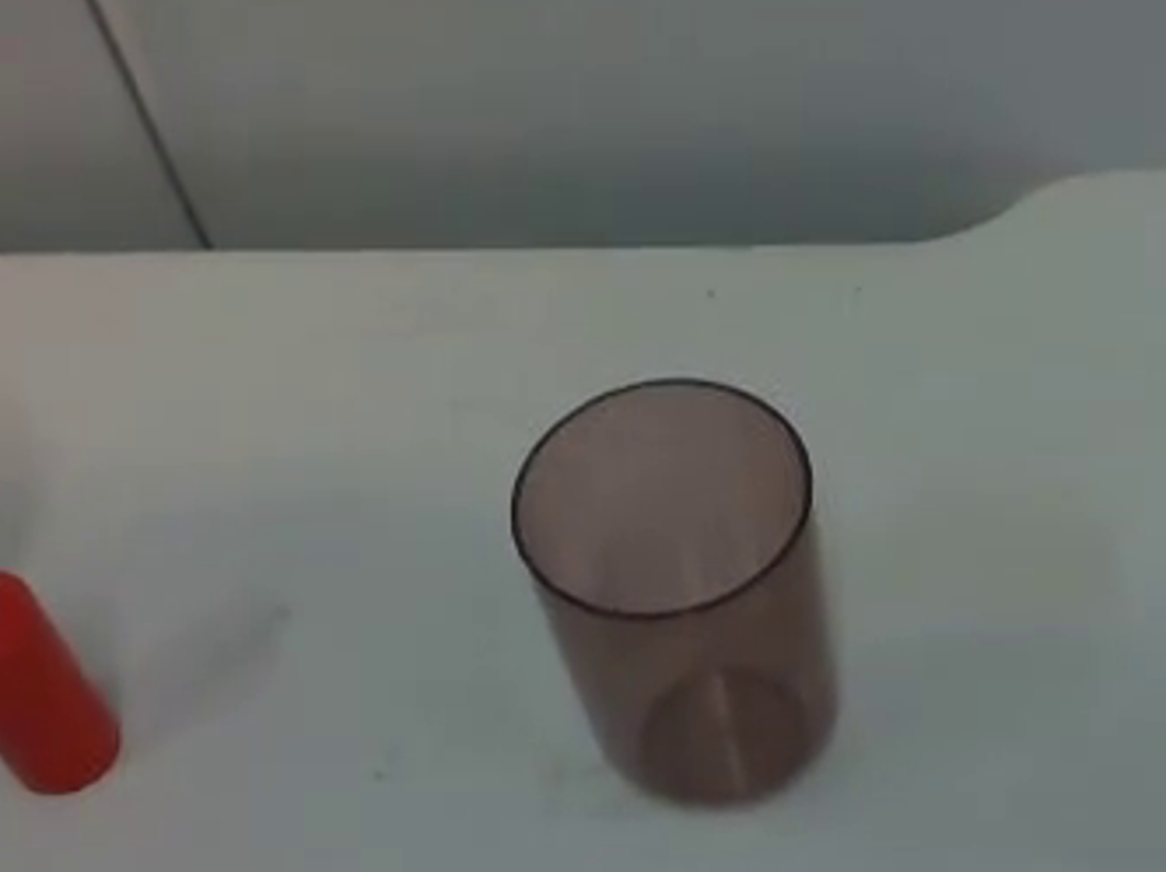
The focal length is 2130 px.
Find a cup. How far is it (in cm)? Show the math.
Position in the image: (667, 537)
Opposite edges: (649, 384), (695, 802)
Size in the image = sqrt((695 - 649)^2 + (802 - 384)^2) = 421 px
Actual size: about 10.8 cm
Depth = focal length * actual size / size in the image = 2130 * 10.8 / 421 = 54.6 cm
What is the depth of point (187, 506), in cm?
63.4
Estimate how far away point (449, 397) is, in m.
0.65
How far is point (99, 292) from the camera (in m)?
0.69
